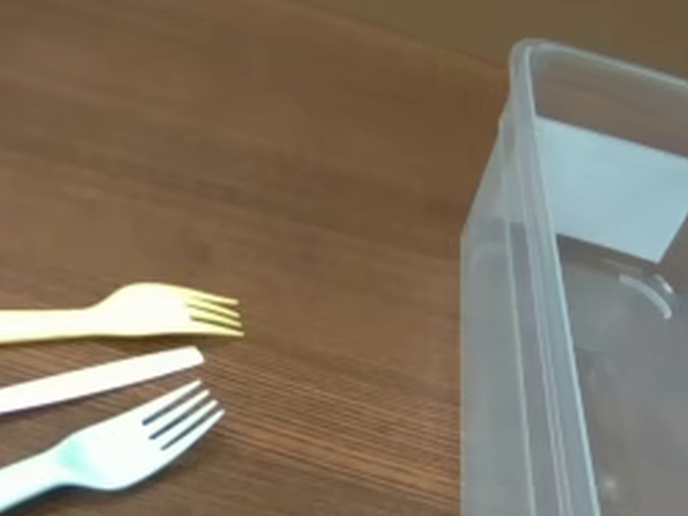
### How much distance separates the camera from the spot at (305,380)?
roughly 33.7 cm

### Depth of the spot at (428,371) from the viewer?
roughly 35.9 cm

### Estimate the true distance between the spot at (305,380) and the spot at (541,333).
roughly 12.2 cm

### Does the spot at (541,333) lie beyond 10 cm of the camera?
yes

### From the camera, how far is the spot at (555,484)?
roughly 19.7 cm

